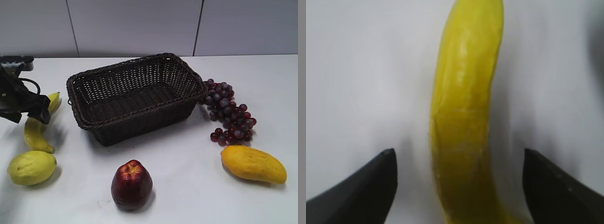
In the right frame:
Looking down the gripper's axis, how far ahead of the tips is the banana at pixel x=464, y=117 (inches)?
0.3 in

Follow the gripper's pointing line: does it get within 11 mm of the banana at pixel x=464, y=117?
no

